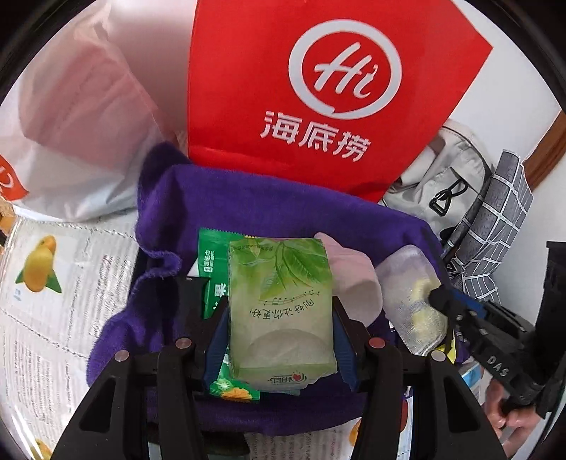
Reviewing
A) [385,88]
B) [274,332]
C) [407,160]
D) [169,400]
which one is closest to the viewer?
[169,400]

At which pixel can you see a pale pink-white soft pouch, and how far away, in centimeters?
(353, 279), 13.7 centimeters

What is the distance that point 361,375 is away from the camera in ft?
0.21

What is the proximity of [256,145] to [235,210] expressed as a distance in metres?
0.06

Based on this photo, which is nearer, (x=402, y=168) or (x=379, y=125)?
(x=379, y=125)

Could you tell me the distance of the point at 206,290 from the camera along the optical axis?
135 millimetres

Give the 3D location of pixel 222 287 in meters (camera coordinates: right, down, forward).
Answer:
(-0.037, 0.027, 0.136)

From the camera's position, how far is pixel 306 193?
0.689 ft

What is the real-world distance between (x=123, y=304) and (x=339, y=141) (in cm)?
23.2

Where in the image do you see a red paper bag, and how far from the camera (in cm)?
(318,88), 12.6 cm

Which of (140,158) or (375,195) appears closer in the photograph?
(140,158)

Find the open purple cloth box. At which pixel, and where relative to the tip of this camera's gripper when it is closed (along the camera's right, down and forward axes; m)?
(247, 209), offset (-0.030, -0.070, 0.073)

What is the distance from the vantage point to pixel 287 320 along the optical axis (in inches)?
3.76

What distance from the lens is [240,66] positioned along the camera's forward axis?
0.11 meters

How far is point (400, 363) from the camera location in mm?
61

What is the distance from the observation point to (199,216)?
0.19 meters

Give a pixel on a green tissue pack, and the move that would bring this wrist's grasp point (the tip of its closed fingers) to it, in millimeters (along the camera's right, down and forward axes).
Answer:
(281, 311), offset (1, -5, -34)

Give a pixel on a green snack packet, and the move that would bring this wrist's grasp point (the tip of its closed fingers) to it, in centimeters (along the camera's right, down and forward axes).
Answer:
(212, 268), offset (-4.3, -2.0, 0.5)

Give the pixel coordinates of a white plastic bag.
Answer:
(78, 117)

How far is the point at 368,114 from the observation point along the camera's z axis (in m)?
0.14

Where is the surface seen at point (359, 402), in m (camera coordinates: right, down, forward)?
(0.064, 0.126, 0.133)

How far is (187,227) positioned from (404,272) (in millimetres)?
212

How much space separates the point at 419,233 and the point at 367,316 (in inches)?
7.02
